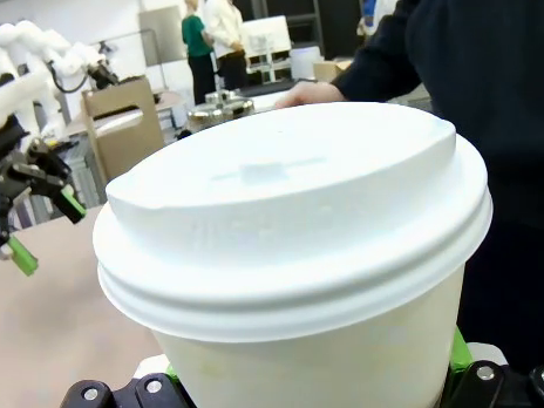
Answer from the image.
Tell me if the spot at (83,2) is nearer to the camera than 700 cm. yep
How far is the spot at (55,358) away from the spot at (5,246)? 12.5 cm
distance camera the spot at (55,358) 38.0 cm
depth of the spot at (24,238) 70.0 cm
